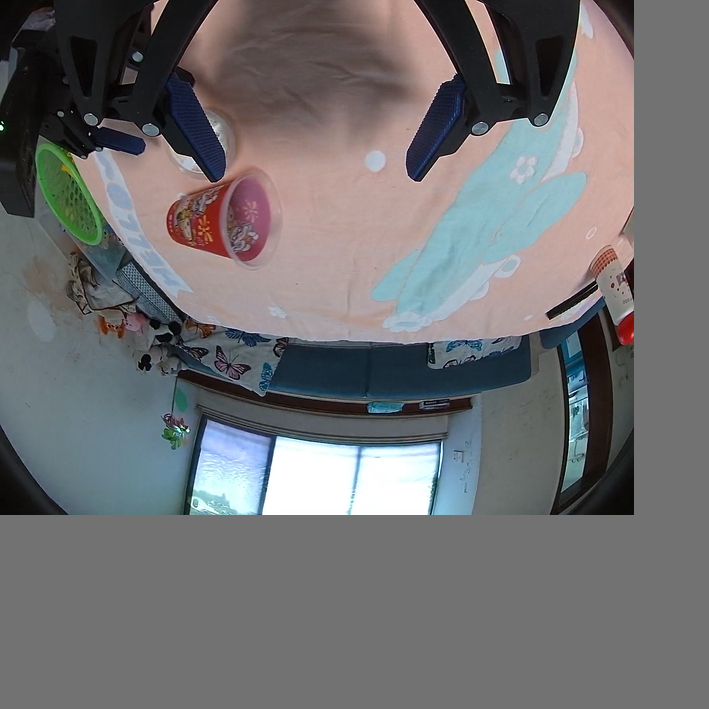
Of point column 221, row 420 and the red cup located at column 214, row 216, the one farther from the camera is point column 221, row 420.
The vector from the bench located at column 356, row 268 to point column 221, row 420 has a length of 209.5 cm.
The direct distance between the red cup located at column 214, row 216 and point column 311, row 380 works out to 114.3 cm.
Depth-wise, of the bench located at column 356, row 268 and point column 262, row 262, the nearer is point column 262, row 262.
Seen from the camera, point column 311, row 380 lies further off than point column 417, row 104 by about 93.5 cm.
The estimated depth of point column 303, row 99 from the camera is 17.2 cm.
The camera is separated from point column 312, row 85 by 16.2 cm.
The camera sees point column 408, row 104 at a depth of 16.2 cm.
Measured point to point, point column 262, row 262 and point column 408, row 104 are 19.7 cm apart.
